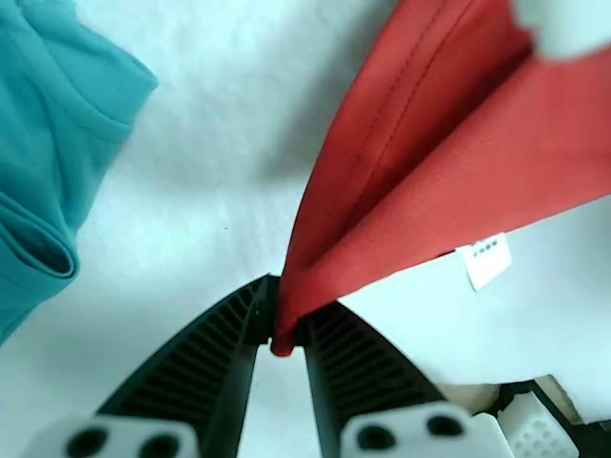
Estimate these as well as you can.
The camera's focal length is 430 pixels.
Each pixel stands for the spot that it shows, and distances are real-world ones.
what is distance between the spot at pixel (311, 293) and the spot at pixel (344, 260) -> Approximately 13mm.
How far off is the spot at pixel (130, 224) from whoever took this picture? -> Approximately 168mm.
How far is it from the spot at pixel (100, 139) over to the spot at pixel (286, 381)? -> Approximately 144mm.
